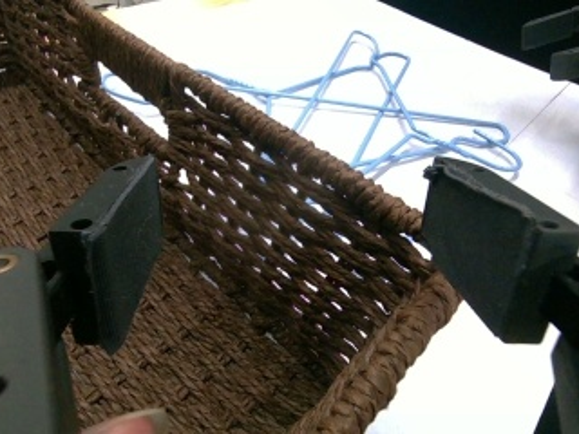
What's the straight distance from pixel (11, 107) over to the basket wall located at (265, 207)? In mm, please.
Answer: Roughly 261 mm
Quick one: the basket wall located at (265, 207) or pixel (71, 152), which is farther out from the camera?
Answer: Pixel (71, 152)
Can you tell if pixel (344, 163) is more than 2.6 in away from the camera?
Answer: Yes
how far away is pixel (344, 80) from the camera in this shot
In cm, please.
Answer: Roughly 43.4 cm
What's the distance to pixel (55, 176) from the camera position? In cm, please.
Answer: Roughly 26.0 cm
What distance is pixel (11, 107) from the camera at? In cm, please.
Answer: Roughly 29.9 cm
